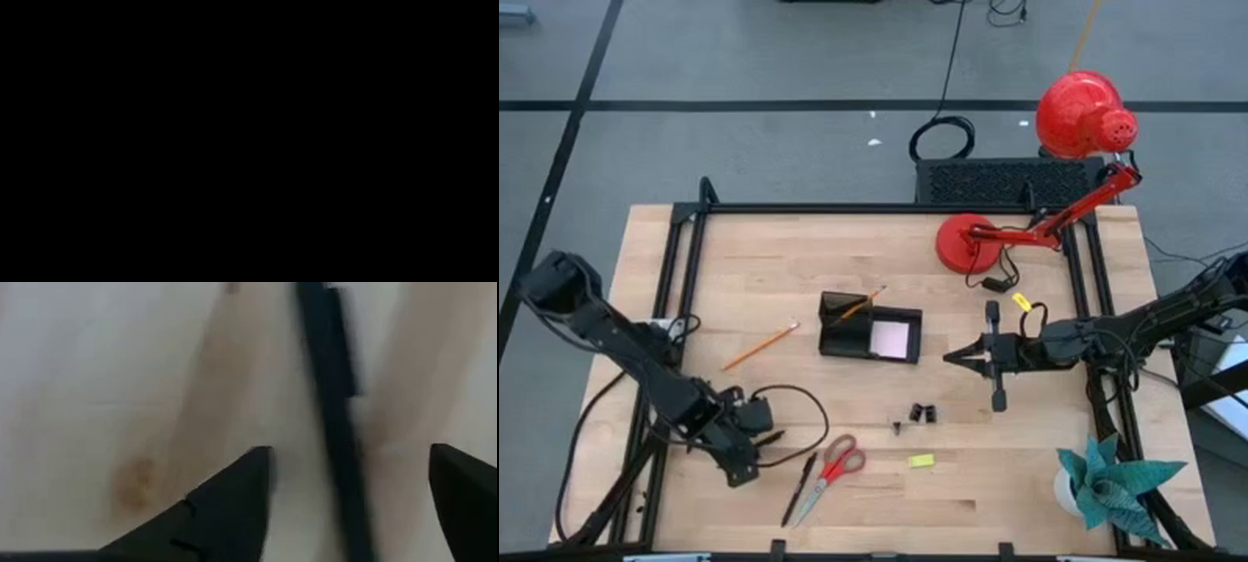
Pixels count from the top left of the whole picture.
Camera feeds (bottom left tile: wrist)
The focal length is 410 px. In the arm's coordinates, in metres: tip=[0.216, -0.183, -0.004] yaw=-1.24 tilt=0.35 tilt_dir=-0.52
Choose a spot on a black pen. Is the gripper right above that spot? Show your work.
Black pen: pixel (331, 409)
Where the gripper would land: (344, 455)
Error right in the picture ~ -0.003 m
Error up in the picture ~ 0.013 m
Picture right, in the arm's axes = (cos(yaw), sin(yaw)) = (cos(-1.24), sin(-1.24)) = (0.325, -0.946)
Picture up, in the arm's axes = (-sin(yaw), cos(yaw)) = (0.946, 0.325)
Move = error right * picture right + error up * picture up = -0.003 * (0.325, -0.946) + 0.013 * (0.946, 0.325) = (0.011, 0.007) m
Goal = tip + move = (0.216, -0.183) + (0.011, 0.007) = (0.227, -0.176) m
Distance to move = sqrt(0.011**2 + 0.007**2) = 0.013 m
Lined up (within 0.02 m)? 0.013 < 0.02, so yes
